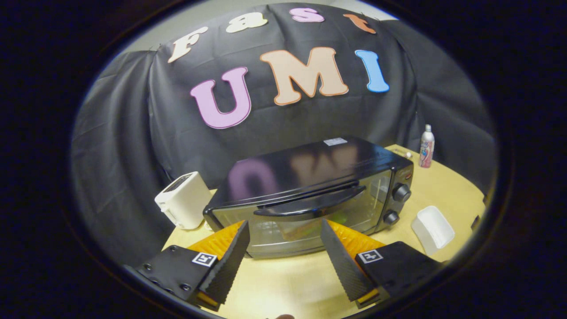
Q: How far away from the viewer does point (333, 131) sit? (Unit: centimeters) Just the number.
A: 63.9
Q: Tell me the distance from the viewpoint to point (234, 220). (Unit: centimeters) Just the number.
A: 17.6
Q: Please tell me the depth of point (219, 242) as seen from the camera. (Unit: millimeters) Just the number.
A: 91
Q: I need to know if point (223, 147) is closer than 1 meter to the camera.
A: Yes
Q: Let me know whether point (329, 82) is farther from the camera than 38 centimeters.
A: Yes
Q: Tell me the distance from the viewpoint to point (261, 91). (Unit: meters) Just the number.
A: 0.541
